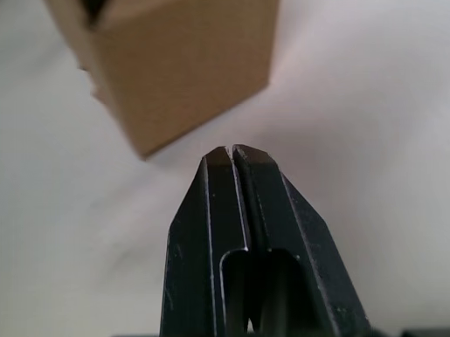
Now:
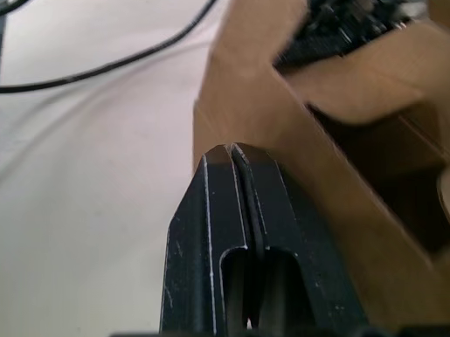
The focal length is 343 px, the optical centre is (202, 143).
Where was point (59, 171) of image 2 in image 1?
out of view
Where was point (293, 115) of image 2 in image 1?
moved
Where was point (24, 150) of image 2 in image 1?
out of view
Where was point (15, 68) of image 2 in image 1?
out of view
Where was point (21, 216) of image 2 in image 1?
out of view
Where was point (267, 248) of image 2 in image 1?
on the gripper
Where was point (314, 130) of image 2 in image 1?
moved
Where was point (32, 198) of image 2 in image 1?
out of view
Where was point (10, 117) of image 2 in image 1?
out of view
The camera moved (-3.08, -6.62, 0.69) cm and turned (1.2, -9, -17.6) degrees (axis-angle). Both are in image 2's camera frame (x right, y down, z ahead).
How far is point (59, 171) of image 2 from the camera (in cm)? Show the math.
In image 1: out of view, so can't triangulate
Depth by eye ≈ 18.8 cm
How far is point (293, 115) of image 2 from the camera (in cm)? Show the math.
In image 1: it moved, so can't triangulate
Depth by eye ≈ 8.3 cm
